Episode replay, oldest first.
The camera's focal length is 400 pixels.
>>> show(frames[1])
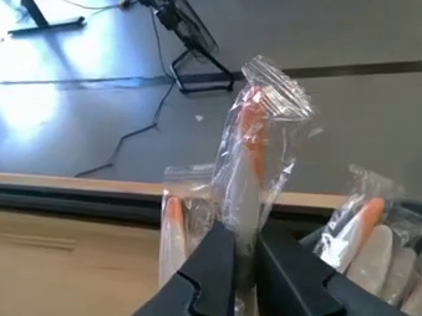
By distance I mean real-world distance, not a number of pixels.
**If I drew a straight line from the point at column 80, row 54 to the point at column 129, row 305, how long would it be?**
2.62 metres.

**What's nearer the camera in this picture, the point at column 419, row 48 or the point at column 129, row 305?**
The point at column 129, row 305.

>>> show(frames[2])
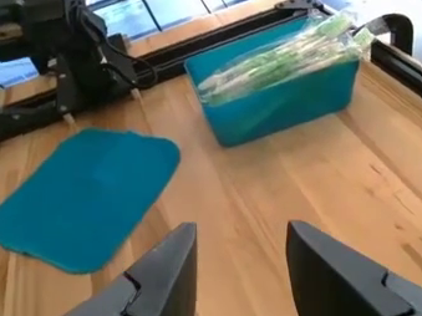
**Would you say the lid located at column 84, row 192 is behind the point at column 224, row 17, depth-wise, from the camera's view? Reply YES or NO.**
NO.

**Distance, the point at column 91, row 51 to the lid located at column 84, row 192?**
0.23 metres.

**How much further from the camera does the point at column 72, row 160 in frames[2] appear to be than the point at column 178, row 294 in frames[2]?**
0.46 metres.

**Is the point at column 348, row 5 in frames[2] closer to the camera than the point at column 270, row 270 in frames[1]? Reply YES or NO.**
NO.

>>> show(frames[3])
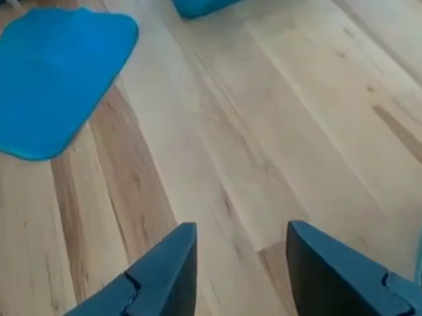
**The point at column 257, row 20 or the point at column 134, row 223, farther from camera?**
The point at column 257, row 20.

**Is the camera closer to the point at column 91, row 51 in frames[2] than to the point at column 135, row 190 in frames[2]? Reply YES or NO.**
NO.

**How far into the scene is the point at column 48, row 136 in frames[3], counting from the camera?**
0.38 metres.

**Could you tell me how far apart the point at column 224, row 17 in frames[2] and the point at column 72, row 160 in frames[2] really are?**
0.38 metres.

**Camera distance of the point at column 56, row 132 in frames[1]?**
2.10 metres.

